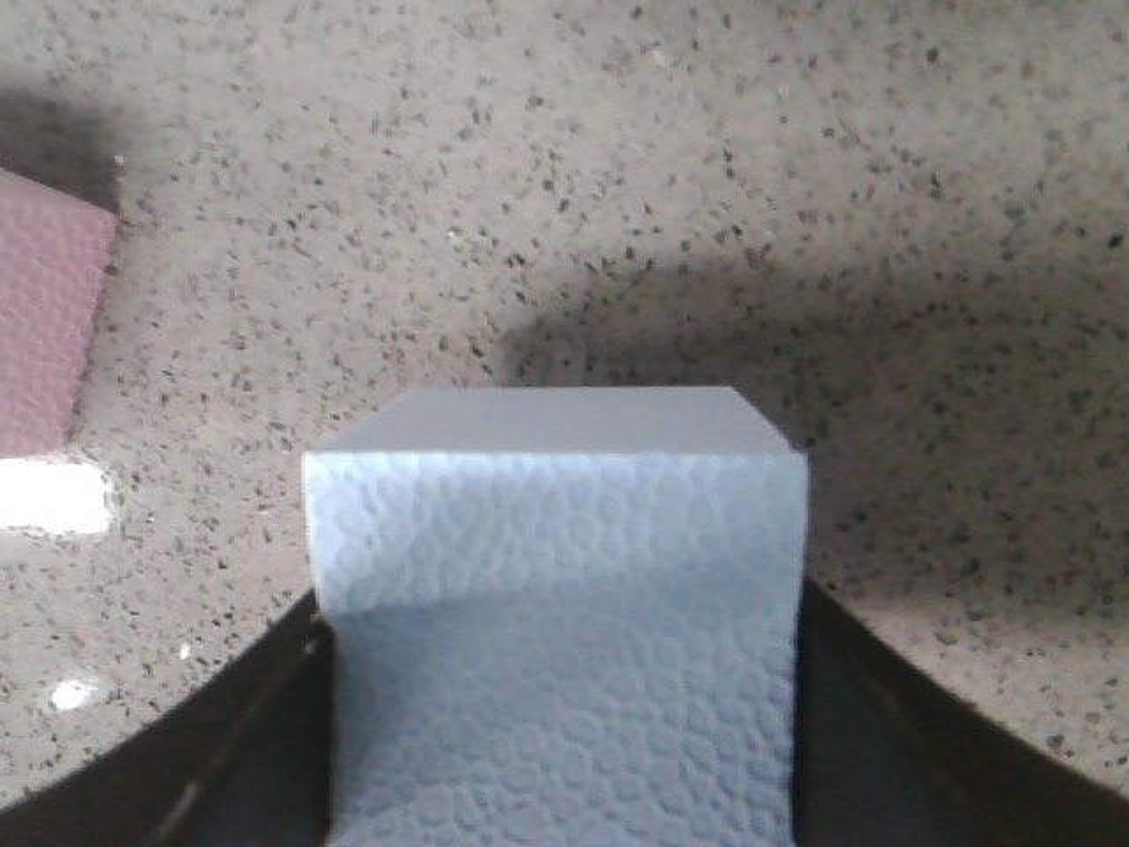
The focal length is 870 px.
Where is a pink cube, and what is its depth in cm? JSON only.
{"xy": [57, 237], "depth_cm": 18.8}
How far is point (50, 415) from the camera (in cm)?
20.4
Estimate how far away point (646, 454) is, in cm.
10.0
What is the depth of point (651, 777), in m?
0.105
